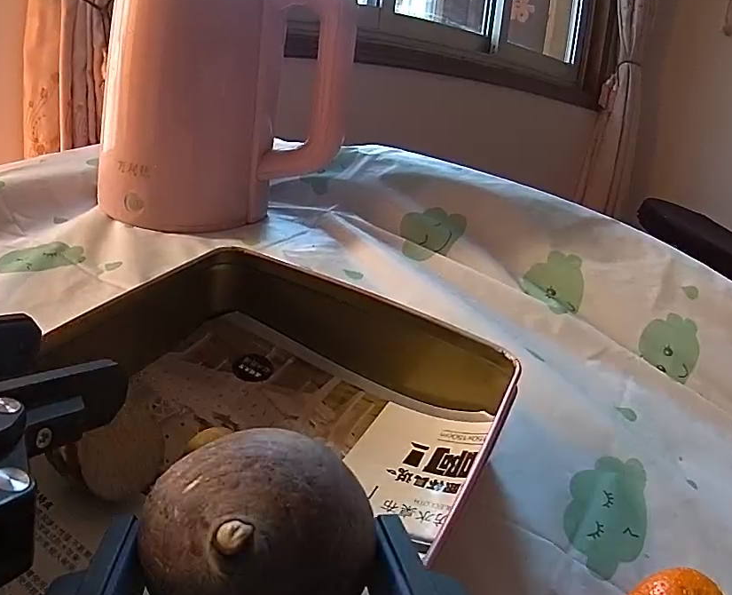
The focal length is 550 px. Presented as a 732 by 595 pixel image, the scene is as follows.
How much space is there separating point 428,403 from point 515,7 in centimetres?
193.6

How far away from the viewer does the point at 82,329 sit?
18.4cm

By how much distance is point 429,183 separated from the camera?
0.418 metres

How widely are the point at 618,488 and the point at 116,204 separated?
0.371 meters

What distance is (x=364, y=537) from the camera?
97 millimetres

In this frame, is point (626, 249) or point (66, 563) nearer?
point (66, 563)

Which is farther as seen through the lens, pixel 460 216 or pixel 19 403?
pixel 460 216

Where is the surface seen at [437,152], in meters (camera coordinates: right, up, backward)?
(0.229, 0.443, -1.621)

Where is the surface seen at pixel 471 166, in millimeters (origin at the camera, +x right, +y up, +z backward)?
(357, 433, -1749)

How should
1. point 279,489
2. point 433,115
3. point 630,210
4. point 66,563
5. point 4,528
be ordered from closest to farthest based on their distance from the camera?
point 4,528
point 279,489
point 66,563
point 433,115
point 630,210

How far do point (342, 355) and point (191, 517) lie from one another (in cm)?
17.3

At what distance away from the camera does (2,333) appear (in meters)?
0.132

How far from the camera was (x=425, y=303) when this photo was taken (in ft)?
1.068

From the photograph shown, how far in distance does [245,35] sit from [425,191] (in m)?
0.174

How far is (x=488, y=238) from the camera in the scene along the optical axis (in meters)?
0.389

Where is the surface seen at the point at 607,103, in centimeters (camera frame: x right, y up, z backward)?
(103.6, 83.0, -203.6)

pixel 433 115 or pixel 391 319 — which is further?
pixel 433 115

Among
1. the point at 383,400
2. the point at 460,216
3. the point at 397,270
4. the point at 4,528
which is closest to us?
the point at 4,528

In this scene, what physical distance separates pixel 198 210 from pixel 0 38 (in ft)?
2.463

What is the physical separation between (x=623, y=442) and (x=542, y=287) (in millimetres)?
142

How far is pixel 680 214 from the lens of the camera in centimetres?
187.2

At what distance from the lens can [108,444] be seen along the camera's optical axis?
15.2 cm

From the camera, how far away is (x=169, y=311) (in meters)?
0.232
